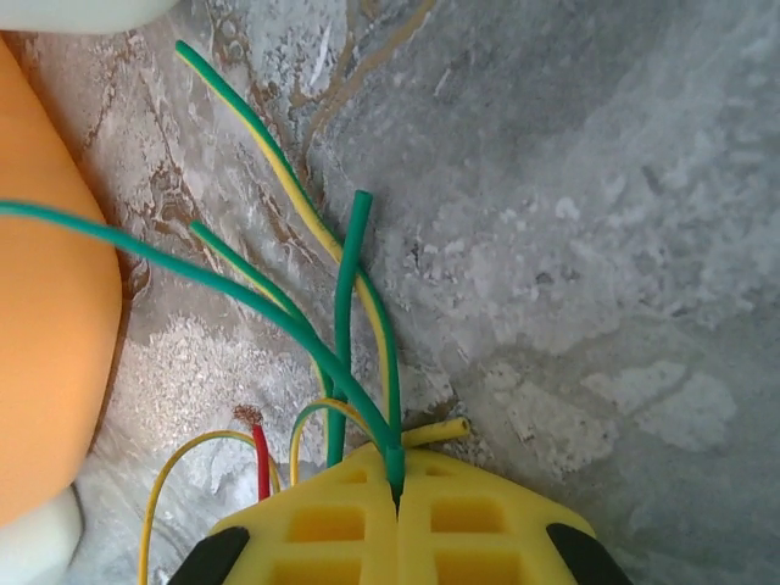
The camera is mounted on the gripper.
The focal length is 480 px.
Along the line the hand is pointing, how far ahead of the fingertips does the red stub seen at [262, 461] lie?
The red stub seen at [262, 461] is 2.7 centimeters ahead.

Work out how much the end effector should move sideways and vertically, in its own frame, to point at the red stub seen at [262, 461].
To center the red stub seen at [262, 461] on the tool axis, the gripper moves 3.6 centimeters left and 2.3 centimeters down.

